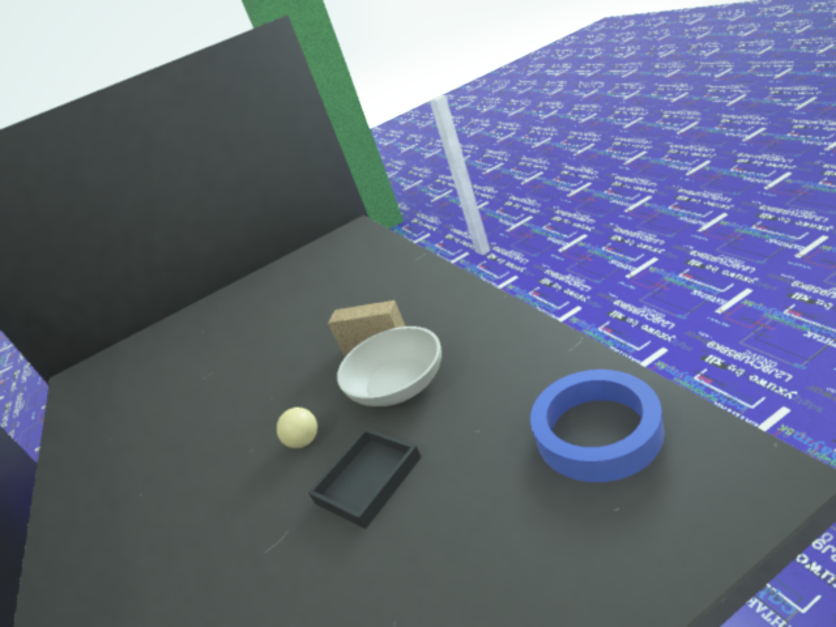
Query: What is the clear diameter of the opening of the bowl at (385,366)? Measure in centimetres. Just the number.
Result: 11
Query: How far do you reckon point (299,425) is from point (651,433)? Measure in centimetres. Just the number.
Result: 32
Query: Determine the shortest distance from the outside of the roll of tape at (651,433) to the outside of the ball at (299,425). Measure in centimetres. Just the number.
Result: 22
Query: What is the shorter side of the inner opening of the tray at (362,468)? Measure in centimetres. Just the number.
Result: 6
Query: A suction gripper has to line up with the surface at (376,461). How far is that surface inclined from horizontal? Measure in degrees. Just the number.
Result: 0
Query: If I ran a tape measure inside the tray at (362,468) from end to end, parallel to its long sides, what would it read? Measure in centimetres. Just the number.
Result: 7
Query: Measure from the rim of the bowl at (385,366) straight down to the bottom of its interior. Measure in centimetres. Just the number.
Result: 3
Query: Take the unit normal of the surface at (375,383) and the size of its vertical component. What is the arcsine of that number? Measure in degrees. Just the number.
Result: 89
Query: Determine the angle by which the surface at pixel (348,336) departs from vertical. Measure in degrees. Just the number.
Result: 0
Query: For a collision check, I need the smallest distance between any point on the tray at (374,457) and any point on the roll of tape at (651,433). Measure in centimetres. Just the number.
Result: 10
